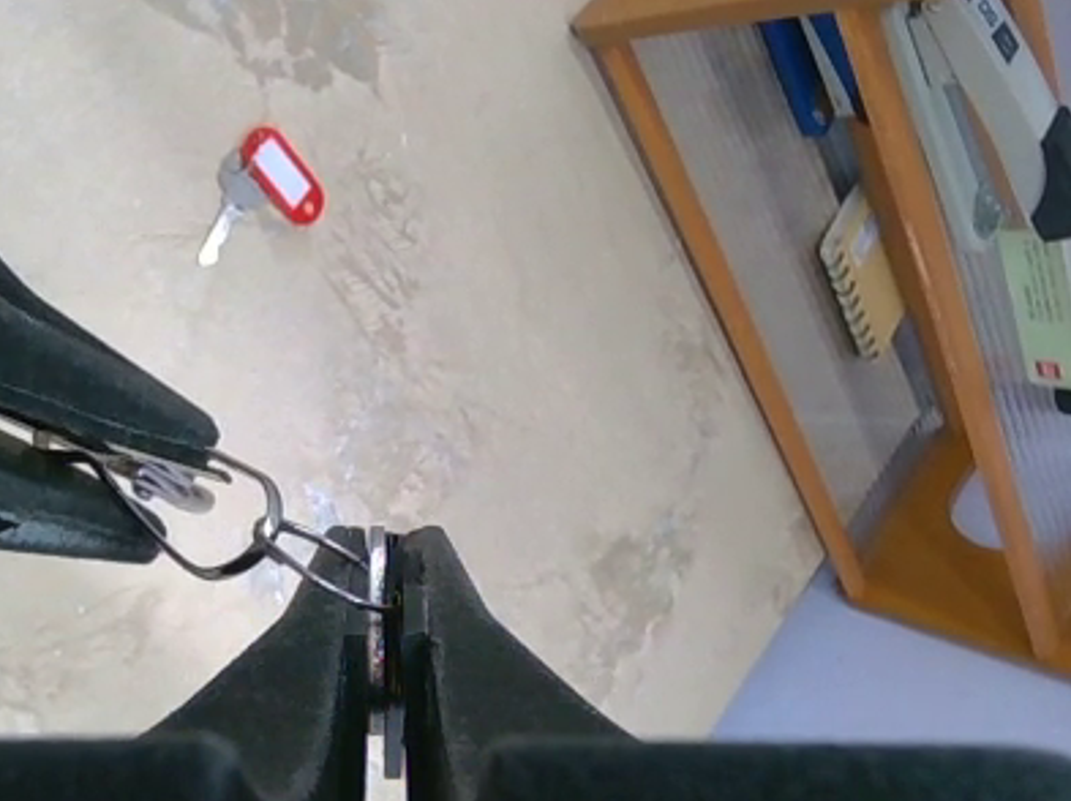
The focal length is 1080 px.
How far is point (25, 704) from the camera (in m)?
0.437
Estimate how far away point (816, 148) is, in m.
0.701
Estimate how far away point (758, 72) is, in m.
0.658
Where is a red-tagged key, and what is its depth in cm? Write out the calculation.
Position in the image: (284, 178)
Opposite edges: (249, 133), (316, 219)
Apparent span = √((316 - 249)² + (219 - 133)²) = 109 px
True span ≈ 4.8 cm
Distance from the camera = focal length × true span / apparent span = 1080 × 4.8 / 109 = 47.6 cm
